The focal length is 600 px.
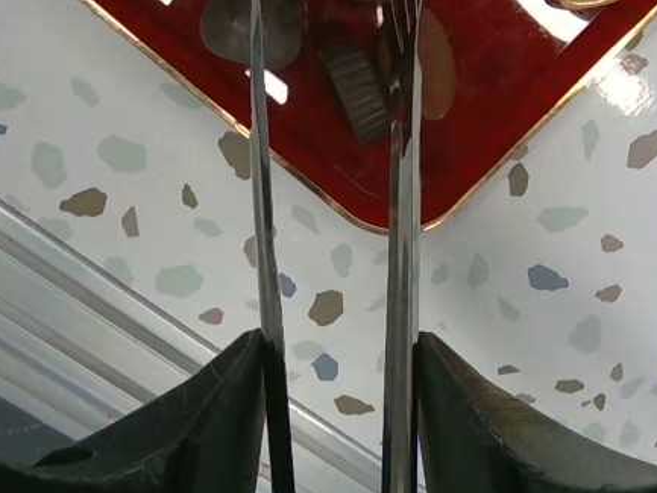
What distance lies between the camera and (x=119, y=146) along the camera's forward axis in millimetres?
240

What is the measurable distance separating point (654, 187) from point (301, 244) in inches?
5.79

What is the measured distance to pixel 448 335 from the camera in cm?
27.0

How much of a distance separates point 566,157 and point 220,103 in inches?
5.32

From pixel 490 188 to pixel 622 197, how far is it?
55mm

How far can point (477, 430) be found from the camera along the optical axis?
0.084 meters

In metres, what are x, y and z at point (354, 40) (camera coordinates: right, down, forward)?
(0.009, -0.074, 0.218)

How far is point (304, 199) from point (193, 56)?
0.068 meters

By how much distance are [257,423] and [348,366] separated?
156mm

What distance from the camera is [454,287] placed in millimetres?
261

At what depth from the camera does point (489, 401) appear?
3.81 inches

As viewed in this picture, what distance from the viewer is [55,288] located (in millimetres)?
265

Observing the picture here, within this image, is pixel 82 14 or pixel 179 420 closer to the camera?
pixel 179 420

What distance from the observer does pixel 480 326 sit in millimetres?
268

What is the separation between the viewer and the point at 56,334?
27.4 cm

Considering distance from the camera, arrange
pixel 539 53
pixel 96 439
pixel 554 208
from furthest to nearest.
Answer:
pixel 554 208 > pixel 539 53 > pixel 96 439

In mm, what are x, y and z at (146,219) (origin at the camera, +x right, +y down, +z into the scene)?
(-76, -11, 252)

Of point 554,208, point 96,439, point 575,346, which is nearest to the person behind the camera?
point 96,439

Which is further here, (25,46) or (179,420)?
(25,46)

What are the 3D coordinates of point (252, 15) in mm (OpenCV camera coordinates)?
(-24, -74, 196)

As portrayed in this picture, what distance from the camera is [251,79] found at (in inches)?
8.35

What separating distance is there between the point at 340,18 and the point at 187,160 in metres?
0.081
